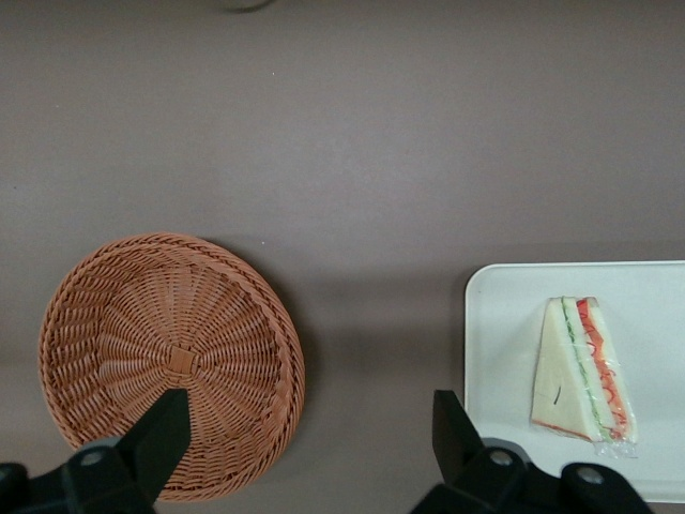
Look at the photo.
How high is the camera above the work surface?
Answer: 45.5 cm
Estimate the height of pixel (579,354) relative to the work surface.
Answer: 5.3 cm
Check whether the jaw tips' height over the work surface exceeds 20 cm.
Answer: yes
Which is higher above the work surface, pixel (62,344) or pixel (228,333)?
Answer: pixel (62,344)
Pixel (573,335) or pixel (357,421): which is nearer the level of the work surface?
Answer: pixel (357,421)
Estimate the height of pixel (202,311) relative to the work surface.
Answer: 1.5 cm
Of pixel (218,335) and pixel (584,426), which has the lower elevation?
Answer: pixel (218,335)
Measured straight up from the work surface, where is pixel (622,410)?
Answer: 9.2 cm
